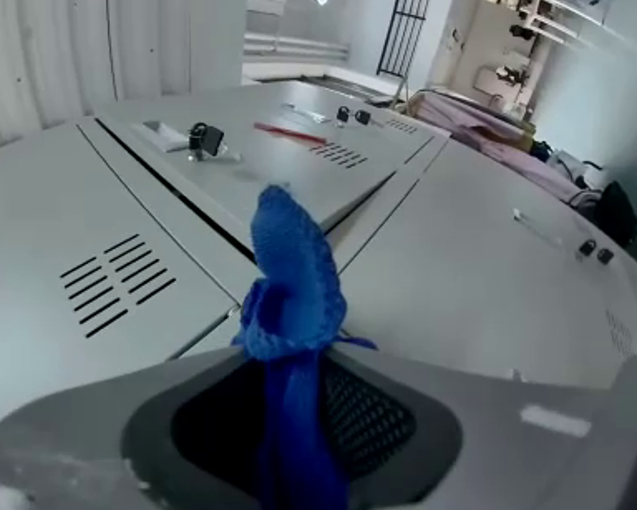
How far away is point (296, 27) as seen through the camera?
3.612 m

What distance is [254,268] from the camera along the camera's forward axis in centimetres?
17.3

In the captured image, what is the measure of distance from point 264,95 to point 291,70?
5.121 m

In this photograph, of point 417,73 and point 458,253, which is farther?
point 417,73

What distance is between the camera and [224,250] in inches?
6.98

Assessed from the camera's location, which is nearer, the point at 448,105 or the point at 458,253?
the point at 458,253

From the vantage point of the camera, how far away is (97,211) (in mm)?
164

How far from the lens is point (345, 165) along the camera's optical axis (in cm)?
29.9

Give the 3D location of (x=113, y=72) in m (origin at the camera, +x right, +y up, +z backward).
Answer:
(-1.047, 0.932, -0.817)

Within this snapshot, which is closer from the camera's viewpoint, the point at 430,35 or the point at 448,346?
the point at 448,346

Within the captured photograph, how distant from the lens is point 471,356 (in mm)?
167

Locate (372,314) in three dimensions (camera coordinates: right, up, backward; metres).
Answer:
(0.037, -0.041, -0.173)

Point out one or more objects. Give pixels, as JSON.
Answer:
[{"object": "cloth", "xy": [296, 268]}]

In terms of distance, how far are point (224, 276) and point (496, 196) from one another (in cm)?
42.8

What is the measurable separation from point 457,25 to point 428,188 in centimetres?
626.6

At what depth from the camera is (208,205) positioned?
182mm

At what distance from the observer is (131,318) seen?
125 mm

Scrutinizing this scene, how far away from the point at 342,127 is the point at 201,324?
0.403 meters
